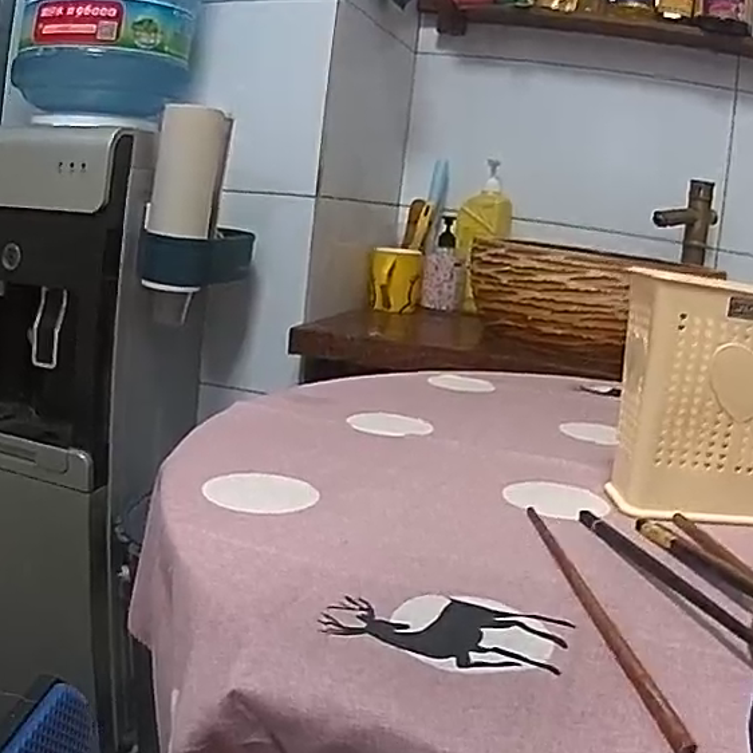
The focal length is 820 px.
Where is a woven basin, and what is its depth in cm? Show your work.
Location: (555, 295)
Endpoints: (563, 350), (578, 248)
Span in the image = √((578 - 563)² + (350 - 248)²) = 103 px
Real span ≈ 13.7 cm
Depth = focal length · real span / span in the image = 820 · 13.7 / 103 = 109.1 cm
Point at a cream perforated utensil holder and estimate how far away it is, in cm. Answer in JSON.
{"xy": [726, 369], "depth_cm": 48.2}
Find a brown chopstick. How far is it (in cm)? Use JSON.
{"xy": [674, 730], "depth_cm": 27.7}
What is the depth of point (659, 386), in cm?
48.7
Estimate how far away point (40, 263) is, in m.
0.937
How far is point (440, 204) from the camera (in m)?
1.436
